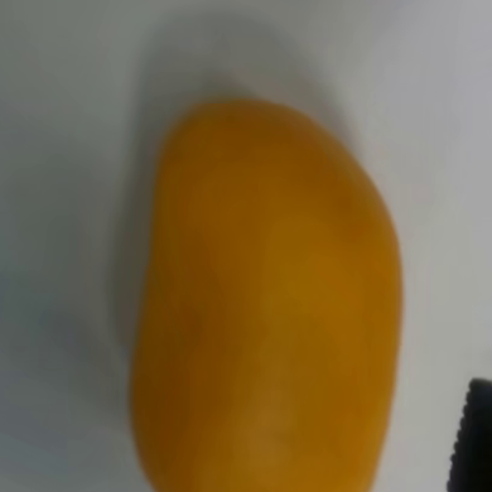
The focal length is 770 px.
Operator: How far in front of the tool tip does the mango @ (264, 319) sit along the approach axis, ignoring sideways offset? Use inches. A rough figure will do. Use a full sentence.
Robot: Counting only the direction the gripper points, the mango @ (264, 319) is ahead of the jaw tips by 2in.
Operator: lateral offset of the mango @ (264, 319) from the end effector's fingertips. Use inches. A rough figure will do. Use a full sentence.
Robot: The horizontal offset in the image from the tool tip to the mango @ (264, 319) is 1in to the right.
